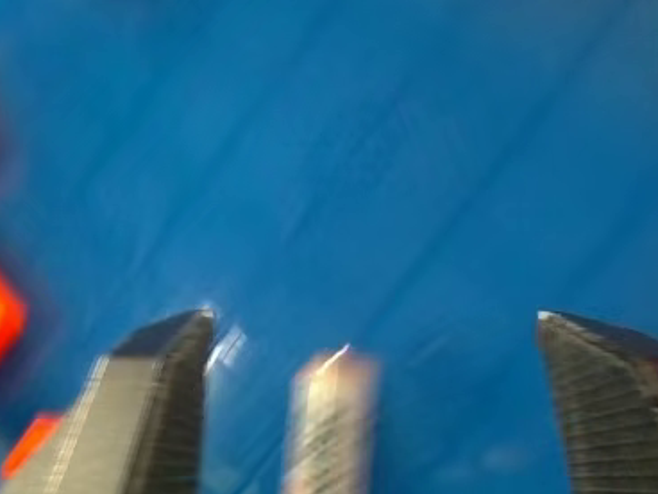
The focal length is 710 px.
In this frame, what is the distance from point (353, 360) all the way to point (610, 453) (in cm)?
7.7

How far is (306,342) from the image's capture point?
0.163 meters

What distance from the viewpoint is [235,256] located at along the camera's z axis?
17.1cm

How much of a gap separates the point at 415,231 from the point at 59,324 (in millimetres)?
92

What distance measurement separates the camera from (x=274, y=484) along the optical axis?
15.7 centimetres

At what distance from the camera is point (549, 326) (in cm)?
10.9

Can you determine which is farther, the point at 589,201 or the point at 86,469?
the point at 589,201

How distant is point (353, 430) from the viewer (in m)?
0.152

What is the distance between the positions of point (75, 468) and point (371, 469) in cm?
9.6

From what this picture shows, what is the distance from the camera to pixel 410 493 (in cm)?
15.0

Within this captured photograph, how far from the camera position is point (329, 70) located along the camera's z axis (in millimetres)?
173

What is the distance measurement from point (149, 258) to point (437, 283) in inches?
2.81

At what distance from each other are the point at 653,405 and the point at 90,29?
16.9cm

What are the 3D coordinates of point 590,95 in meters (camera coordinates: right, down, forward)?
(0.055, -0.032, 0.155)

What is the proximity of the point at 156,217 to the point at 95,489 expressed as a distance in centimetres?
11.9

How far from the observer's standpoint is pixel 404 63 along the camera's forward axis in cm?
16.8

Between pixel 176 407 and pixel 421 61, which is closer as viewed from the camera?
pixel 176 407

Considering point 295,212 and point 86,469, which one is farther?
point 295,212

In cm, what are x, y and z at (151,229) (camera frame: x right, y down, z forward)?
(-4.5, -0.4, 17.7)

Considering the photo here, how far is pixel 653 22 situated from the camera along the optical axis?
15.3cm

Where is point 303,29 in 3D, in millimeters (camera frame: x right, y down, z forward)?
(-7, -53, 176)
